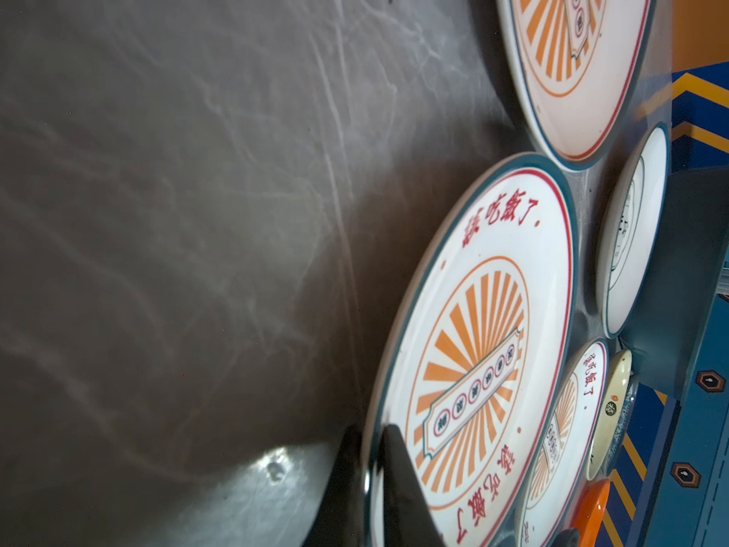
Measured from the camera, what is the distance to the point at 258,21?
0.065 m

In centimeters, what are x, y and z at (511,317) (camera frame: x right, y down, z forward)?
(7.7, 2.1, 15.9)

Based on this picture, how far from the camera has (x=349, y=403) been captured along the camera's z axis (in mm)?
105

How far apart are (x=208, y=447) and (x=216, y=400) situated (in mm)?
11

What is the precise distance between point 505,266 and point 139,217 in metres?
0.136

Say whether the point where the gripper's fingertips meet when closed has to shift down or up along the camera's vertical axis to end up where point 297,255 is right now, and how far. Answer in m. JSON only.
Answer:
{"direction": "up", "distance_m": 0.054}

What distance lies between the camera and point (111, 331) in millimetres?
61

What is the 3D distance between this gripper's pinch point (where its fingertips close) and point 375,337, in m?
0.031

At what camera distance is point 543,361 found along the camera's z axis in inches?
7.56

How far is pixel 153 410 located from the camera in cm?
6.8

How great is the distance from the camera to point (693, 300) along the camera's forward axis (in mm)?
304

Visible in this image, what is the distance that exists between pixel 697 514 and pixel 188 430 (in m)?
1.002

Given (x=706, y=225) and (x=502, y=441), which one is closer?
(x=502, y=441)

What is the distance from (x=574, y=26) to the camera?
0.144 m

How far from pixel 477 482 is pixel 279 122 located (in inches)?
7.29

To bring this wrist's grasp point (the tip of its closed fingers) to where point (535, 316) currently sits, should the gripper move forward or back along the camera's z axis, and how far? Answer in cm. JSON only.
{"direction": "forward", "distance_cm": 8.1}

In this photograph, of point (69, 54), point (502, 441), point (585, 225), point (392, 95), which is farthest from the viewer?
point (585, 225)

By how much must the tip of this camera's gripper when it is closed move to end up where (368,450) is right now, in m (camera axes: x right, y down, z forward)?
(0.000, -0.006, -0.014)

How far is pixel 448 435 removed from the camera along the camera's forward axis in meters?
0.139

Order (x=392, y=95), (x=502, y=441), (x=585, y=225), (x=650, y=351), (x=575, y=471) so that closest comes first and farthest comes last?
1. (x=392, y=95)
2. (x=502, y=441)
3. (x=585, y=225)
4. (x=575, y=471)
5. (x=650, y=351)

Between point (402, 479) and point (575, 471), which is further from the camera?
point (575, 471)

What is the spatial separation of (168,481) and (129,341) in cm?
3.4

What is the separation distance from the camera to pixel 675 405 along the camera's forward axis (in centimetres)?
68.7

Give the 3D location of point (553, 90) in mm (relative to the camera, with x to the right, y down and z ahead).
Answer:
(91, -82, 143)

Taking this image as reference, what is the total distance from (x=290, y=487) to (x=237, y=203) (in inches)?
3.19

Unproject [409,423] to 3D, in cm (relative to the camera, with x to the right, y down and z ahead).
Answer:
(1.7, 5.3, 11.7)
